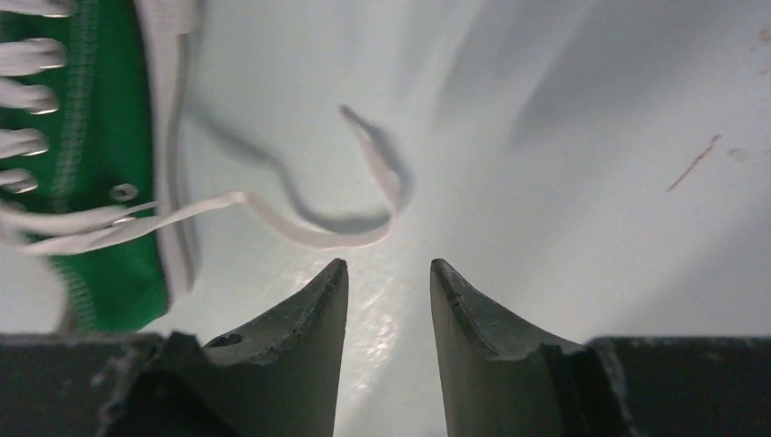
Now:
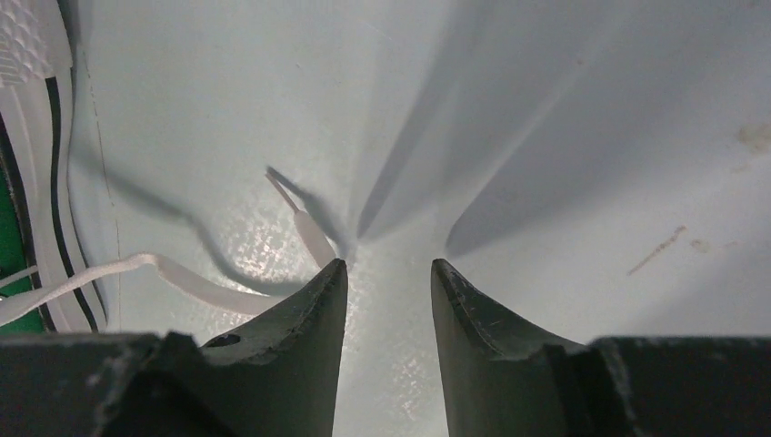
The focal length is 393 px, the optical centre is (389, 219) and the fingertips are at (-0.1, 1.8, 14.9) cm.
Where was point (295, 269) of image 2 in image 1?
[362, 204]
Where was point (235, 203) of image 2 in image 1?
[313, 142]
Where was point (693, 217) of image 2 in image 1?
[727, 123]
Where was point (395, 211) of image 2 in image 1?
[449, 138]
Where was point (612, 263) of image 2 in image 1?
[651, 178]
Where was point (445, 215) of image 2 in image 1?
[493, 136]
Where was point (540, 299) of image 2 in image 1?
[583, 221]
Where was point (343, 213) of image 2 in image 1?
[405, 143]
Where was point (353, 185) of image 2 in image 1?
[415, 115]
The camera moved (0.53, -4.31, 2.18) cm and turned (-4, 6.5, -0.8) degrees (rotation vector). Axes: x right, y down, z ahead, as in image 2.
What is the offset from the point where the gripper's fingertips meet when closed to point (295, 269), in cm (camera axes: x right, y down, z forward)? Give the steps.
In image 1: (362, 204)
Lens distortion: small
Without the rotation = (362, 204) rotated by (4, -6.5, 0.8) degrees = (317, 175)
Disparity in y = 175 - 269 = -94 px
Pixels from centre = 175 - 219 = -44 px
Depth = (focal length * move down - pixels from centre * move ahead) / disparity = (393 * (-4.31) - (-44) * 2.18) / (-94) = (-1693.83 - (-95.92)) / (-94) = -1597.91 / (-94) = 17.0 cm
Right of the camera = (x - centre x) * depth / focal length = (295 - 389) * 17.0 / 393 = -4.1 cm
Down from the camera = (y - centre y) * depth / focal length = (269 - 219) * 17.0 / 393 = 2.2 cm
Offset = (right, down, depth) - fingertips = (-4.1, 2.2, 17.0) - (-0.1, 1.8, 14.9) = (-4.0, 0.4, 2.1) cm
Would the fingertips close on that exact spot? maybe
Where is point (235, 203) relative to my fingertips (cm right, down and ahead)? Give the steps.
In image 1: (313, 142)
Lens distortion: small
Without the rotation = (313, 142) rotated by (4, -6.5, 0.8) degrees = (265, 109)
Disparity in y = 109 - 203 = -94 px
Pixels from centre = 109 - 219 = -110 px
Depth = (focal length * move down - pixels from centre * move ahead) / disparity = (393 * (-4.31) - (-110) * 2.18) / (-94) = (-1693.83 - (-239.8)) / (-94) = -1454.03 / (-94) = 15.5 cm
Right of the camera = (x - centre x) * depth / focal length = (235 - 389) * 15.5 / 393 = -6.1 cm
Down from the camera = (y - centre y) * depth / focal length = (203 - 219) * 15.5 / 393 = -0.6 cm
Offset = (right, down, depth) - fingertips = (-6.1, -0.6, 15.5) - (-0.1, 1.8, 14.9) = (-6.0, -2.4, 0.6) cm
Would the fingertips close on that exact spot? no
